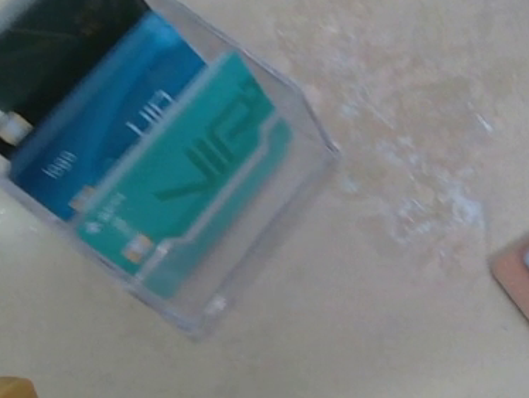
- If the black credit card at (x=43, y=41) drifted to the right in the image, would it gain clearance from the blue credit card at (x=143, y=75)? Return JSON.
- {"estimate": "no"}
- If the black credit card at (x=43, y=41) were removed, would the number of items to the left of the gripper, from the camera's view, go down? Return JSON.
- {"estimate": "yes"}
